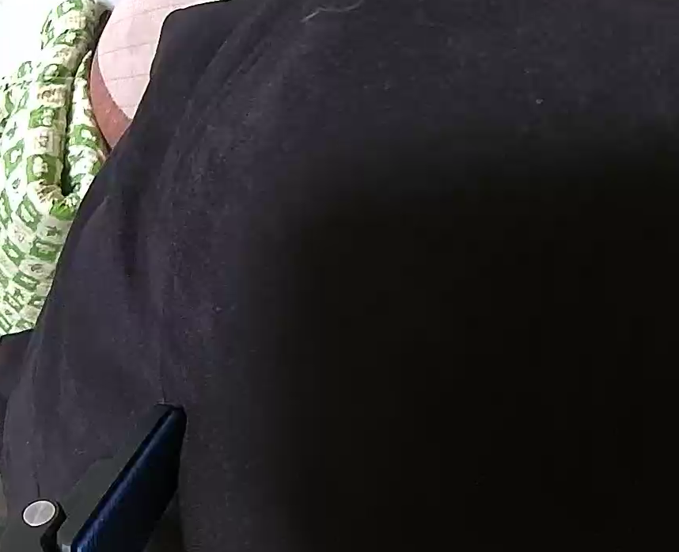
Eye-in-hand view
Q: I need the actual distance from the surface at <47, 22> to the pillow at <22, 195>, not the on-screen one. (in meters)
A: roughly 0.319 m
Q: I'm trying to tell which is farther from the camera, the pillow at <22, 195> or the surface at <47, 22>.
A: the surface at <47, 22>
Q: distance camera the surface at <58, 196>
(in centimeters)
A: roughly 48.0 cm
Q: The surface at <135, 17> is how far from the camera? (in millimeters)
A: roughly 438 mm
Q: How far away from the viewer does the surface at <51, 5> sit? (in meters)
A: roughly 0.612 m
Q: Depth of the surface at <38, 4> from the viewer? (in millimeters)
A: roughly 605 mm
